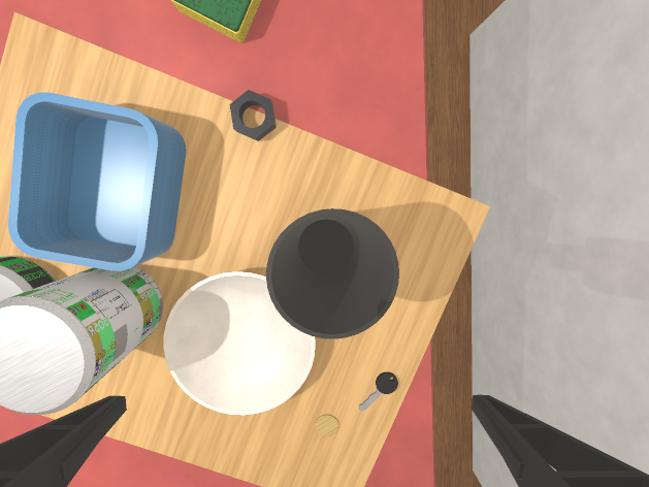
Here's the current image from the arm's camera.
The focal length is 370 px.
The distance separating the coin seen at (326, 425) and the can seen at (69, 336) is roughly 23 centimeters.
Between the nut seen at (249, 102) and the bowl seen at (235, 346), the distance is 21 centimeters.
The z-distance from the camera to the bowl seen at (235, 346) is 33 centimeters.
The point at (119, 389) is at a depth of 33 centimeters.
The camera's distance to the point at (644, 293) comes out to 51 centimeters.
